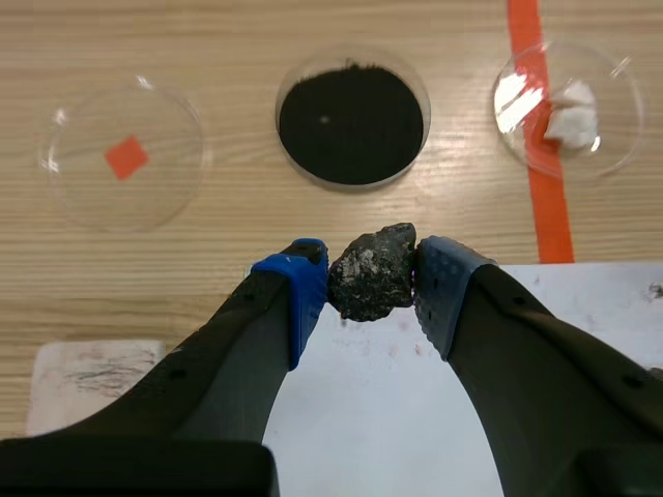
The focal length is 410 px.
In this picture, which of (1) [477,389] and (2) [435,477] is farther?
(2) [435,477]

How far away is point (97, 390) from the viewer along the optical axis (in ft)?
0.648

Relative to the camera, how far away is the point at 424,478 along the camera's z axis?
8.12 inches

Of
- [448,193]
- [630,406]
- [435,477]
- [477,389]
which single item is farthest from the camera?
[448,193]

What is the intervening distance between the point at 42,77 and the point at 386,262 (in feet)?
0.822

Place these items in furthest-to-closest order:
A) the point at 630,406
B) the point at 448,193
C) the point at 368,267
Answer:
the point at 448,193, the point at 368,267, the point at 630,406

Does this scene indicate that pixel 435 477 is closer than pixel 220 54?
Yes

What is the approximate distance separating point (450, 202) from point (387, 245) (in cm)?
12.0

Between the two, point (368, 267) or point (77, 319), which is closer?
point (368, 267)

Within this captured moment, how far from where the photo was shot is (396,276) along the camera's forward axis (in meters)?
0.126

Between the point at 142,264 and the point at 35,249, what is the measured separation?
0.061m

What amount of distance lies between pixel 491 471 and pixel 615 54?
26.2cm

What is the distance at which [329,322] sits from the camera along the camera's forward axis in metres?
0.219

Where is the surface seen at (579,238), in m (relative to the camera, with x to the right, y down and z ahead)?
(0.140, -0.010, 0.231)

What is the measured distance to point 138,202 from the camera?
23.0 centimetres

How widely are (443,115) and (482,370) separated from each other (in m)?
0.185

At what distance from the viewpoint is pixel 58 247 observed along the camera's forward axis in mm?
224

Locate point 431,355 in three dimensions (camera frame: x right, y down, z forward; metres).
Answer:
(0.051, 0.053, 0.217)

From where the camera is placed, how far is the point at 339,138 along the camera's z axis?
0.237 meters

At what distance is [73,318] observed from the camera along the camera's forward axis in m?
0.217

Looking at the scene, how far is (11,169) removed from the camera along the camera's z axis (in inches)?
9.13

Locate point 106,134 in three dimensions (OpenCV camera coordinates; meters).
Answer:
(-0.134, -0.072, 0.237)

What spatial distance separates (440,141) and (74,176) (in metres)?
0.214
